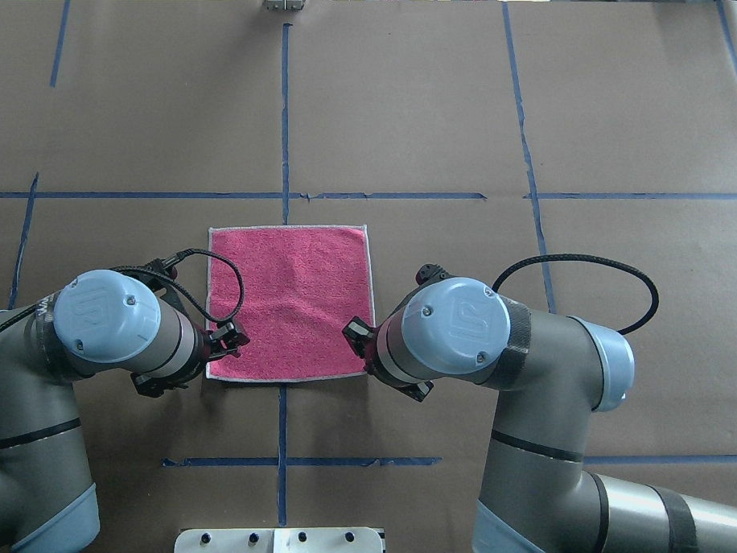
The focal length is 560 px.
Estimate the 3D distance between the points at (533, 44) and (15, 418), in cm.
99.7
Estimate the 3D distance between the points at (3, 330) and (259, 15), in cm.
76.2
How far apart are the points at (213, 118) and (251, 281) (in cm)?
29.9
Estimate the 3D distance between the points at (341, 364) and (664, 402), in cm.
45.8
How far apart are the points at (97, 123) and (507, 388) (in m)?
0.767
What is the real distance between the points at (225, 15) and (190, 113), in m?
0.219
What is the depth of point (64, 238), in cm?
86.4
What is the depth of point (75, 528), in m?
0.482
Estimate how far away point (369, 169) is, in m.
0.921
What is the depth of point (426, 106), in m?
0.966
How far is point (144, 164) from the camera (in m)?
0.922
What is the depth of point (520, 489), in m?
0.457
